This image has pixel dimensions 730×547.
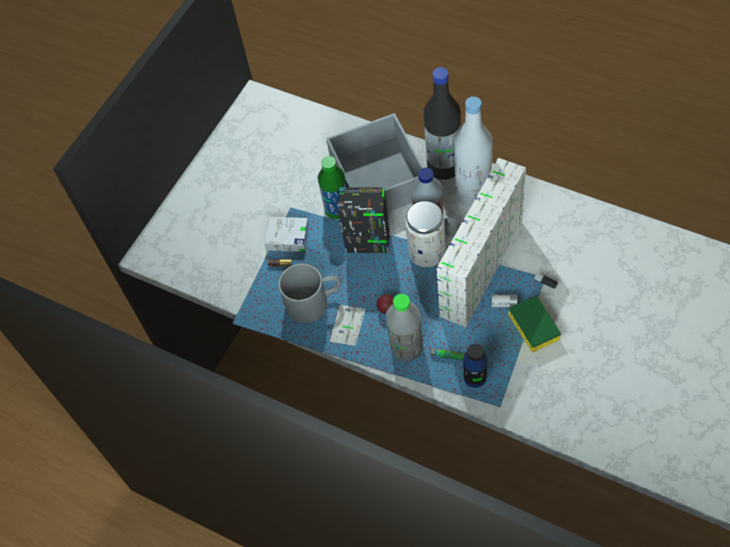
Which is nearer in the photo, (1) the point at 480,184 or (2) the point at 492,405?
(2) the point at 492,405

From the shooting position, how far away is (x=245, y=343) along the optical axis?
2957mm

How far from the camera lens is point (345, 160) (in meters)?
2.347

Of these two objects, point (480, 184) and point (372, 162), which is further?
point (372, 162)

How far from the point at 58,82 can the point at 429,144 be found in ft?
5.876

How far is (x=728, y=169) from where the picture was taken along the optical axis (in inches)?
122.54

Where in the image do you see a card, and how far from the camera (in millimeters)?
(347,325), 2130 millimeters

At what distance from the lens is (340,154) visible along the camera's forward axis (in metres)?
2.343

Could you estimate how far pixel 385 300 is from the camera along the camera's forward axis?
82.98 inches

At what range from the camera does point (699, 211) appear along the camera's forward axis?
304.7 centimetres

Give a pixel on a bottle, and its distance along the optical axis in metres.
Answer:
(441, 127), 2.145 metres

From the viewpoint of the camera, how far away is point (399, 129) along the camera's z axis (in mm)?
2293

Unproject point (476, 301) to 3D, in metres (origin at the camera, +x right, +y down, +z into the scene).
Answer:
(0.222, 0.057, 2.102)

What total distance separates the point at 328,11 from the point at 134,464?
180.1 cm

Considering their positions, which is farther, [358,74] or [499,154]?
[358,74]

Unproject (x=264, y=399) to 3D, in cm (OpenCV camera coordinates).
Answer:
(-15.4, 19.3, 161.5)

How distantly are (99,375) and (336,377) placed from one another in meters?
1.041

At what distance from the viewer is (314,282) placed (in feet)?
7.081

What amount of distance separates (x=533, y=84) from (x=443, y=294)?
1508mm
